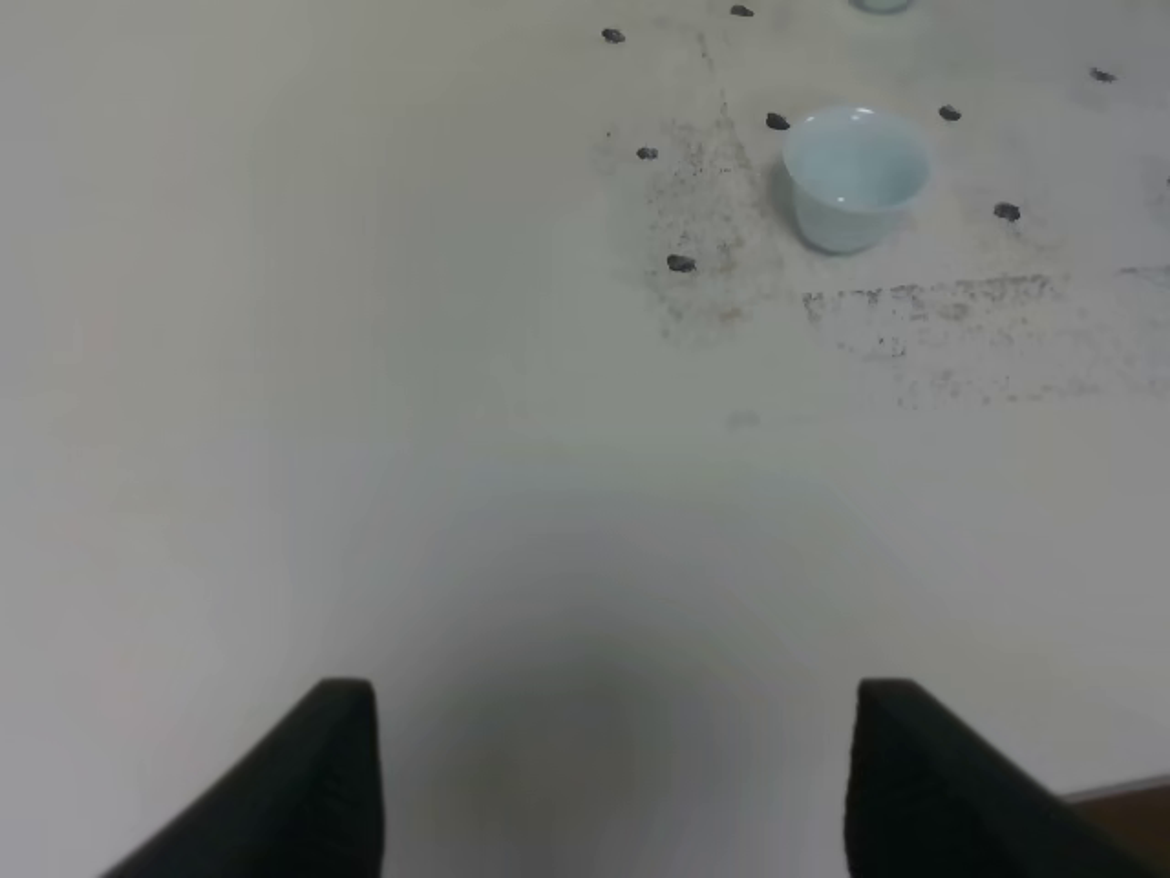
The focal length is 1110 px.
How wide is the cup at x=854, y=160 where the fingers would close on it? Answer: The cup at x=854, y=160 measures 5 cm across.
